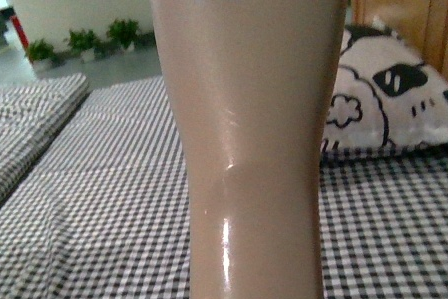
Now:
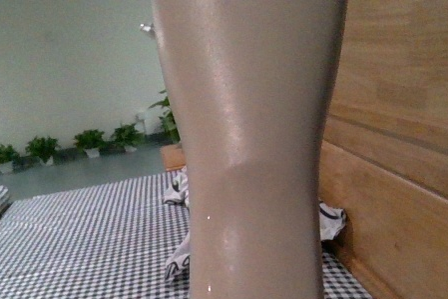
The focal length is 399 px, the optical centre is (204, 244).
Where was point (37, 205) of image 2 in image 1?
[115, 94]
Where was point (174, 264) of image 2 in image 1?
hidden
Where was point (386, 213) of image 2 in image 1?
out of view
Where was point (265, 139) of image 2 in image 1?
moved
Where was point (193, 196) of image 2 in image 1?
moved
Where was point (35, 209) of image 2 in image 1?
[113, 99]
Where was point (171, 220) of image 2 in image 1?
hidden
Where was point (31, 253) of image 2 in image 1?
[108, 146]
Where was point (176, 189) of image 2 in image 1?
hidden
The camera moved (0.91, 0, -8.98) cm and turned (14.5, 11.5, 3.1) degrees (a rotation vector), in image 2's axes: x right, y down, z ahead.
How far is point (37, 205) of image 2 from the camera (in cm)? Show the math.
Same point in image 1: (115, 94)
Lens distortion: small
Without the rotation = (115, 94) rotated by (-14.5, -11.5, -3.1) degrees = (28, 203)
Parallax in x = 28 − 37 = -9 px, too small to triangulate
Estimated depth ≈ 147.8 cm
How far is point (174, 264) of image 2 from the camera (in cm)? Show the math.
Same point in image 1: hidden, so can't triangulate
Estimated depth ≈ 86.5 cm
